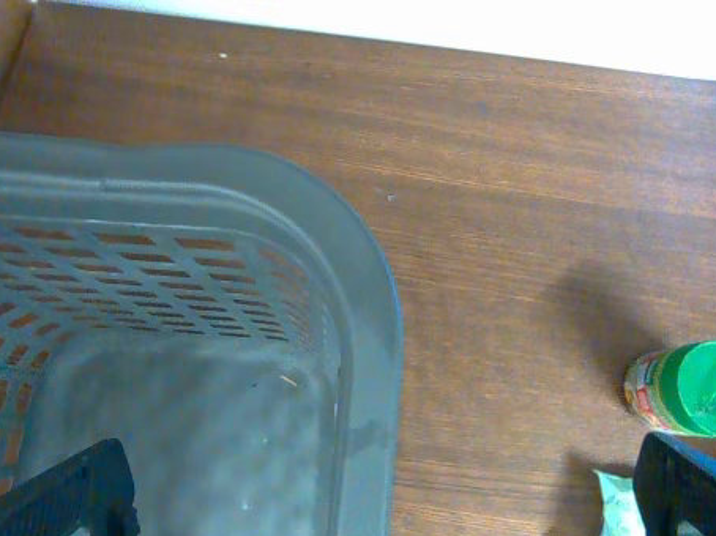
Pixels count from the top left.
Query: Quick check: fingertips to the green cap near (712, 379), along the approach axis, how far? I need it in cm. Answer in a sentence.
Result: The remaining forward travel before the fingers are even with the green cap near (712, 379) is 21.9 centimeters.
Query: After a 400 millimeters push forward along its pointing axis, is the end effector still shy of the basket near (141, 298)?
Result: No.
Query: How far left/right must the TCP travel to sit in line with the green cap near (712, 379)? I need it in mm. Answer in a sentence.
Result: The off-center distance of the green cap near (712, 379) from the gripper centerline is 227 millimeters to the right.
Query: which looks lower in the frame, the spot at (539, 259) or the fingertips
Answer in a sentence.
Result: In the frame, the fingertips appear lower than the spot at (539, 259).
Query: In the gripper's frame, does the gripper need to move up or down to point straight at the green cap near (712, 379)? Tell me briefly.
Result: You'd move down.
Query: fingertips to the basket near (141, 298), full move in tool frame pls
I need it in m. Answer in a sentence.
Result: Go 0.149 meters to the left, 0.072 meters down and 0.203 meters forward.
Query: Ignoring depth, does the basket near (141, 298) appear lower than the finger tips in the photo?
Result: No.
